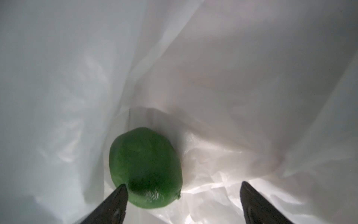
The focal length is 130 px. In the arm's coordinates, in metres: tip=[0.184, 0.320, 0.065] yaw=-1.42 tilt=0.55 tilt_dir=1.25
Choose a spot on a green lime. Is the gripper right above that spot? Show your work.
Green lime: at (145, 168)
Where the gripper would land: (202, 156)
Offset right in the picture ≈ -0.033 m
Offset up in the picture ≈ 0.006 m (measured in the arm's xy plane; from this camera angle, the point appears below the landing spot)
Picture right, in the arm's axes = (cos(yaw), sin(yaw)) = (cos(-1.42), sin(-1.42)) = (0.150, -0.989)
Picture up, in the arm's axes = (-sin(yaw), cos(yaw)) = (0.989, 0.150)
Move = offset right × picture right + offset up × picture up = -0.033 × (0.150, -0.989) + 0.006 × (0.989, 0.150) = (0.001, 0.034) m
Goal = tip + move = (0.184, 0.320) + (0.001, 0.034) = (0.185, 0.354) m
Distance to move = √(0.001² + 0.034²) = 0.034 m
Lined up (within 0.02 m)? 0.034 ≥ 0.02, so no
